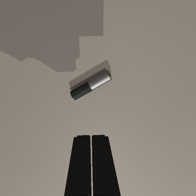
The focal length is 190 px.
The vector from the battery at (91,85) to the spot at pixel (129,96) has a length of 0.047 metres.
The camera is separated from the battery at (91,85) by 0.188 metres.
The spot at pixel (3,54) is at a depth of 0.178 metres.
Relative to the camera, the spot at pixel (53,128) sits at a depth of 0.224 metres.
